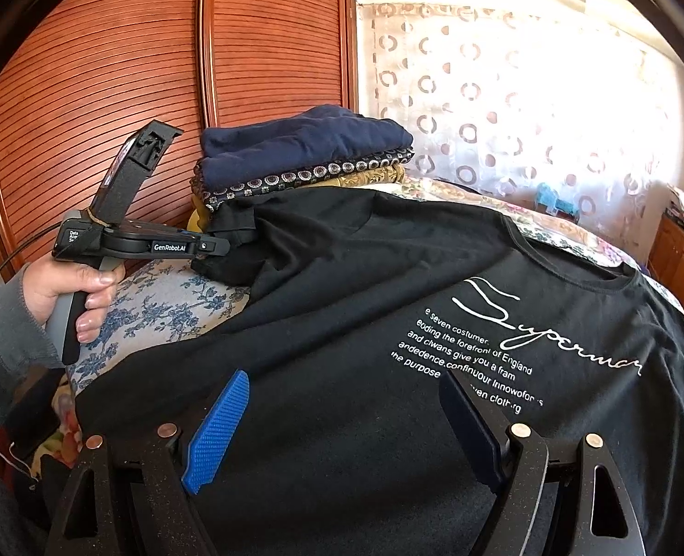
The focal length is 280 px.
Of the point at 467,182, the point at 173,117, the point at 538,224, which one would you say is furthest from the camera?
the point at 467,182

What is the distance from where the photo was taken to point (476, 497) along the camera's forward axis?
8.6cm

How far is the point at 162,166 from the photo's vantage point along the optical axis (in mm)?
635

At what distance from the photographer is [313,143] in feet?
1.094

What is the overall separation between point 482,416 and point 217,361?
0.481 feet

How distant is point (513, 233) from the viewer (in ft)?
0.933

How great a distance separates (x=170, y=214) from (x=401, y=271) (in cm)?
73.8

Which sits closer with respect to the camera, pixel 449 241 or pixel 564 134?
pixel 449 241

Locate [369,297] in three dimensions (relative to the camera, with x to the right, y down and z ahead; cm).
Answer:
(1.9, 1.4, 20.0)

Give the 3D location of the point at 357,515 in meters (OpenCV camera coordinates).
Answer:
(0.006, 0.092, 0.086)

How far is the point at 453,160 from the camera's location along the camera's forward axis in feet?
5.524

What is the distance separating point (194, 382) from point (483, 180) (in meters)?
1.889

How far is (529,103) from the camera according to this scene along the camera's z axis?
1.209 metres

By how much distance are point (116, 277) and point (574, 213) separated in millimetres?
1878

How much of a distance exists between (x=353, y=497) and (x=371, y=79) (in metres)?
2.235

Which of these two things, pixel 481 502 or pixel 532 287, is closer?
pixel 481 502

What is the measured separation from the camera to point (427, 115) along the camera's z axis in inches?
64.50

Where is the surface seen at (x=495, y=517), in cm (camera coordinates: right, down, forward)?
(3.1, 4.6, 3.7)

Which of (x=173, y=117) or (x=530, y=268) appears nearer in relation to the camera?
(x=530, y=268)

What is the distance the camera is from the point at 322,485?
0.321ft

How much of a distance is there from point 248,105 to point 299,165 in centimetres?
60.5

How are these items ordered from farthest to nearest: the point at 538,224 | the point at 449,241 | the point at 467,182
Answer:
the point at 467,182
the point at 538,224
the point at 449,241

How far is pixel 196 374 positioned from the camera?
15.2 centimetres
